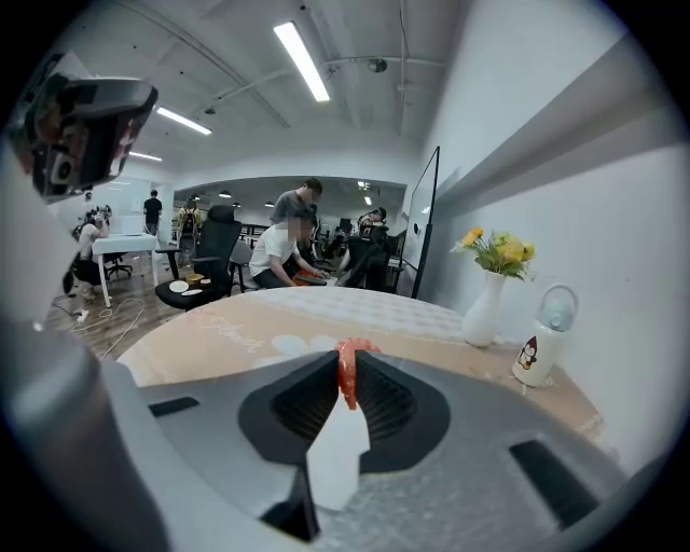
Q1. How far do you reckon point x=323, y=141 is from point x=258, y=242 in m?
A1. 2.93

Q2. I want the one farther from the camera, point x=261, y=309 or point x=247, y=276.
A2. point x=247, y=276

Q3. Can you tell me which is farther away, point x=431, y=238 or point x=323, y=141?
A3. point x=323, y=141

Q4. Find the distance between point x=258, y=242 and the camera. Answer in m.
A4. 1.44

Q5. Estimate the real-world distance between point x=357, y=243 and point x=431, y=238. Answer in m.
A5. 1.02

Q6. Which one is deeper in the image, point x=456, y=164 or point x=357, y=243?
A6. point x=357, y=243

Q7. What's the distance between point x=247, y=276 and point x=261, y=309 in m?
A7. 1.42

